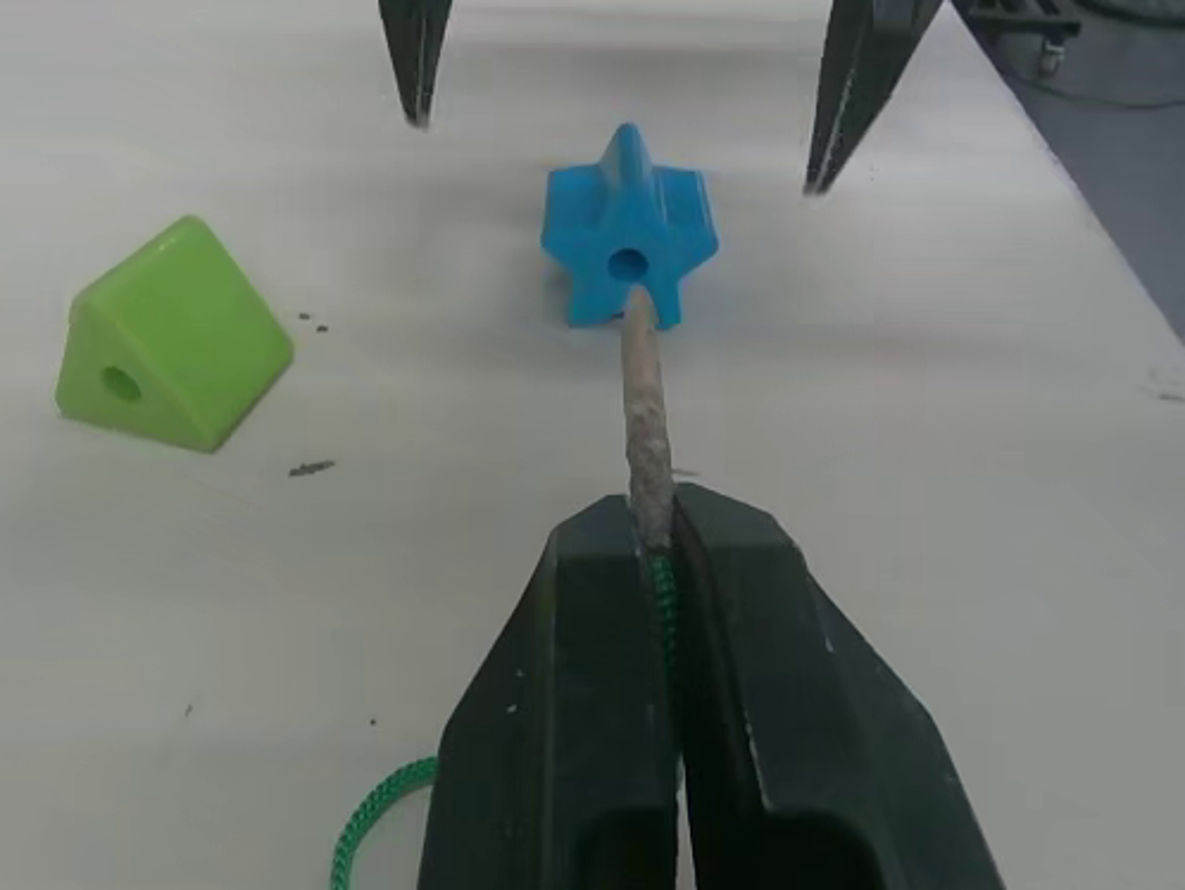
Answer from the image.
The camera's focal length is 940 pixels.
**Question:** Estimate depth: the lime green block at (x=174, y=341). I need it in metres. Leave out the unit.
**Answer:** 0.153

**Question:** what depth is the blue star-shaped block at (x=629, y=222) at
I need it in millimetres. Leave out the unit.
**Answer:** 174

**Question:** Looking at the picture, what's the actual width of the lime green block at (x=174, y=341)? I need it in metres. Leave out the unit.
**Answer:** 0.038

